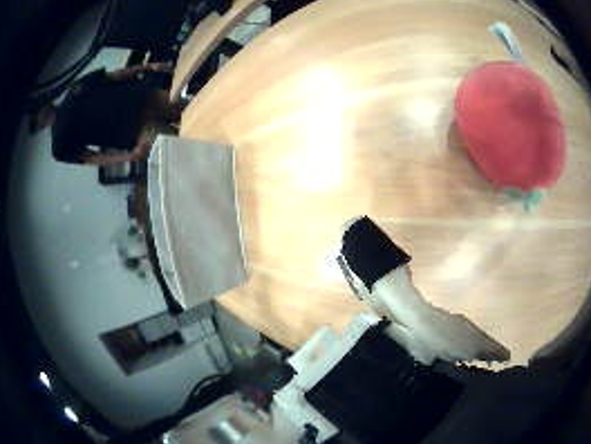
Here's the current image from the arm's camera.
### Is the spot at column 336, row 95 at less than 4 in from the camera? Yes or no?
no

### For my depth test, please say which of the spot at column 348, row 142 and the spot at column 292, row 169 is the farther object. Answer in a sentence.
The spot at column 292, row 169 sits farther back.

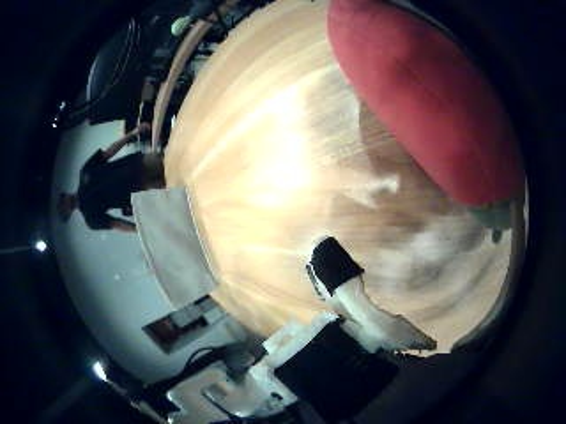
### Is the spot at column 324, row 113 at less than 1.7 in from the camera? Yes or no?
no

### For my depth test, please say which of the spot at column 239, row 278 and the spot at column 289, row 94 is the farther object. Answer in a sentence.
The spot at column 239, row 278 sits farther back.

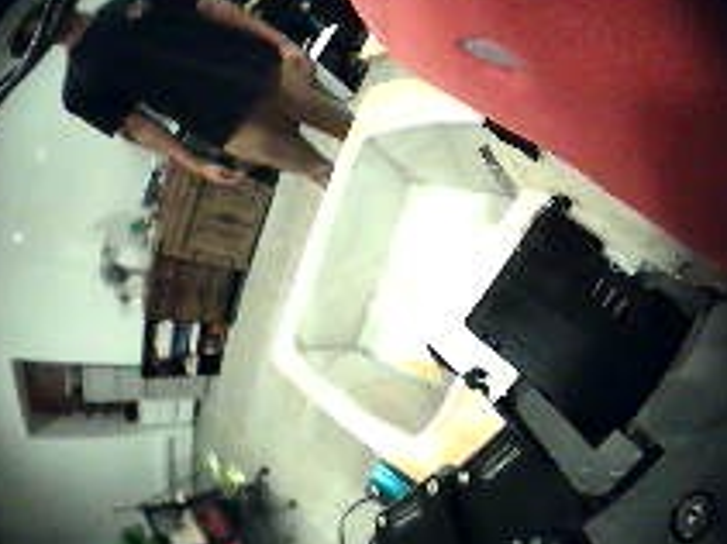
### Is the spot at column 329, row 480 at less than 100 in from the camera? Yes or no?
yes

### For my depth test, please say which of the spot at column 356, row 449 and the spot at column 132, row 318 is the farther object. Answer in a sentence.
The spot at column 132, row 318 sits farther back.

